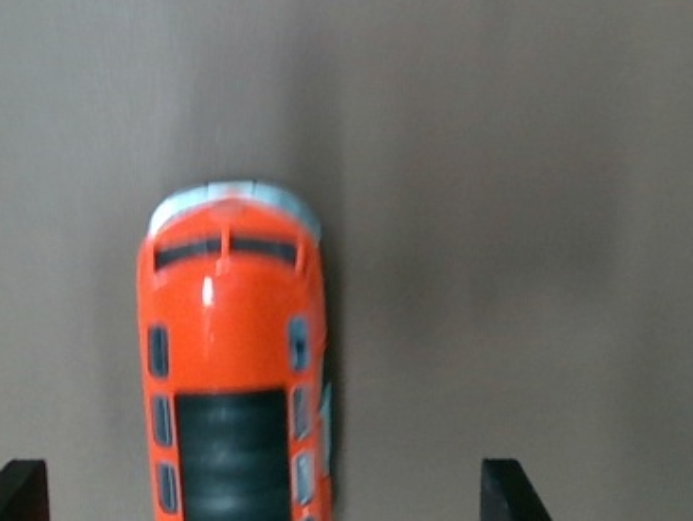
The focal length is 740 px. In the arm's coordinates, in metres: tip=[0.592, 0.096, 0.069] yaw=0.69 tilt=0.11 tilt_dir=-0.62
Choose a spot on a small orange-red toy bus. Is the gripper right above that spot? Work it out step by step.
Small orange-red toy bus: at (235, 415)
Spot straight below the gripper: (270, 407)
Gap right in the picture ≈ -0.009 m
Gap up in the picture ≈ -0.002 m
Picture right, in the arm's axes = (cos(yaw), sin(yaw)) = (cos(0.69), sin(0.69)) = (0.771, 0.637)
Picture up, in the arm's axes = (-sin(yaw), cos(yaw)) = (-0.637, 0.771)
Move = gap right * picture right + gap up * picture up = -0.009 * (0.771, 0.637) + (-0.002) * (-0.637, 0.771) = (-0.006, -0.007) m
Target = tip + move = (0.592, 0.096) + (-0.006, -0.007) = (0.586, 0.089) m
Distance to move = sqrt((-0.006)^2 + (-0.007)^2) = 0.009 m
Lined up (within 0.02 m)? 0.009 < 0.02, so yes
